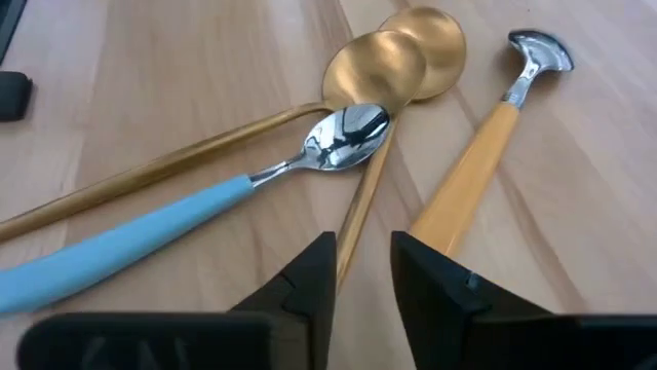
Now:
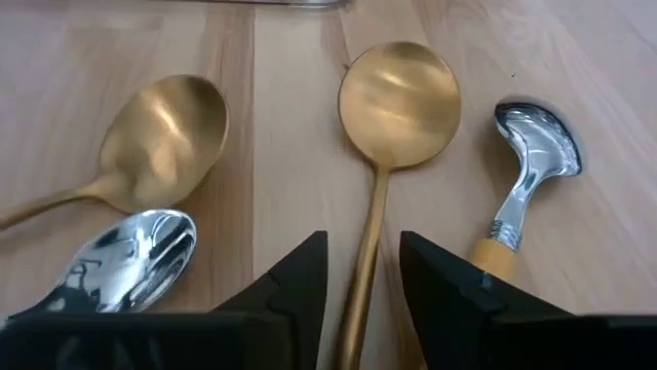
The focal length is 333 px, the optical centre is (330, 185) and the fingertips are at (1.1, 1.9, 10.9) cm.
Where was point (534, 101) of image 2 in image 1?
[538, 30]
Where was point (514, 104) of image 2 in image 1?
[523, 32]
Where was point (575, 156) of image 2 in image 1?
[568, 60]
